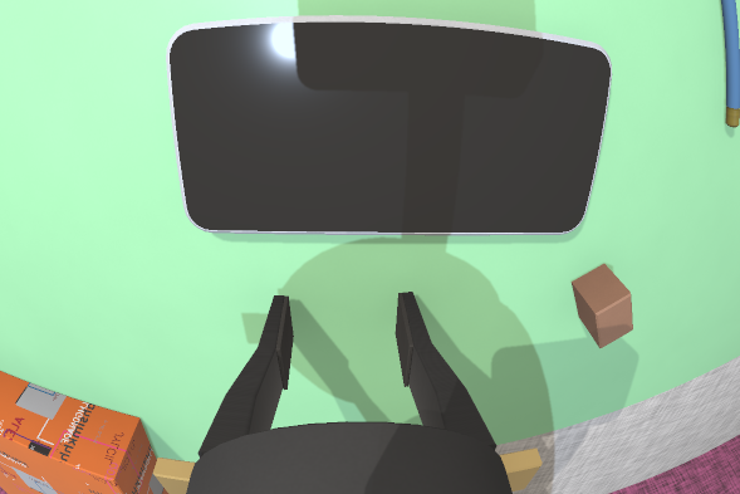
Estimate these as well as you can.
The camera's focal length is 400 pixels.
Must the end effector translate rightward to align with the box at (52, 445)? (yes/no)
No.
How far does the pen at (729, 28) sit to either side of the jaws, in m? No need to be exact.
0.16 metres to the right.
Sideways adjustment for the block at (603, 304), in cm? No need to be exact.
10 centimetres to the right.
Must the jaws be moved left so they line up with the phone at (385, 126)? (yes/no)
No.
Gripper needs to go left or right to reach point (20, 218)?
Left.
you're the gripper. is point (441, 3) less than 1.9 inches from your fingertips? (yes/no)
No.
